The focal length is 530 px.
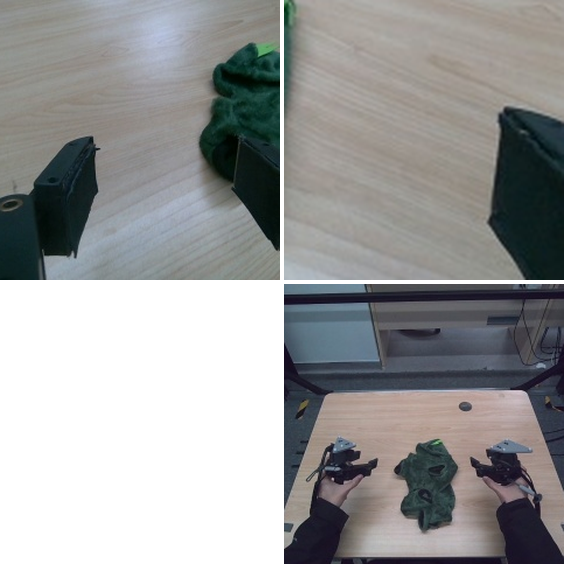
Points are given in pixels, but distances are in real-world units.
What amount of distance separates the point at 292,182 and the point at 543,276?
5.51 inches

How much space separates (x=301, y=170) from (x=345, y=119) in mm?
32

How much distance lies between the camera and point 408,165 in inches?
8.76

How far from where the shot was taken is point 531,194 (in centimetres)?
9.4

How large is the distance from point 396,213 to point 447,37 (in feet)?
0.34

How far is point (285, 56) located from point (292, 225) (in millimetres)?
80

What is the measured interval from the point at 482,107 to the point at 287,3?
0.10m

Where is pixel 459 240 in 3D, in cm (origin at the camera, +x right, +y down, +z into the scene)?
(1.2, 3.7, 20.5)

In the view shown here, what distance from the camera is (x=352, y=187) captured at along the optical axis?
8.39 inches

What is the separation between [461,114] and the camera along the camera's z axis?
242 millimetres

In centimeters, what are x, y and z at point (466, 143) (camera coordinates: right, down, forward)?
(1.7, 0.1, 23.2)

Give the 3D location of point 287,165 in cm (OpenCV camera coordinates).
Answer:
(-5.8, 1.1, 21.6)

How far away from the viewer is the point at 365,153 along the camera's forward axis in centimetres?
22.4

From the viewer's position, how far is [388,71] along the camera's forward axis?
253 millimetres

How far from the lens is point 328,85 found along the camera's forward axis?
244mm

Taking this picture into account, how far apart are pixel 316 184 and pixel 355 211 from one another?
0.02 m

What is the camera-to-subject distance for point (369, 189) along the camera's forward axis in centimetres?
21.4

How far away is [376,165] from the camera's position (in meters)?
0.22
